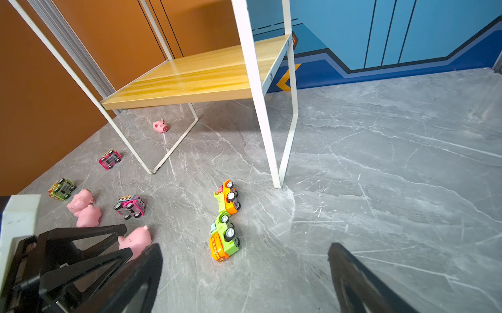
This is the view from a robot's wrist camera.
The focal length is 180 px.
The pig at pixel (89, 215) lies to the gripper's left.
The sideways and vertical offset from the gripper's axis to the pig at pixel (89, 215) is 27.8 cm to the left and 15.5 cm down.
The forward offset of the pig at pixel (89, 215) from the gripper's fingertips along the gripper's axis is 17.7 cm.
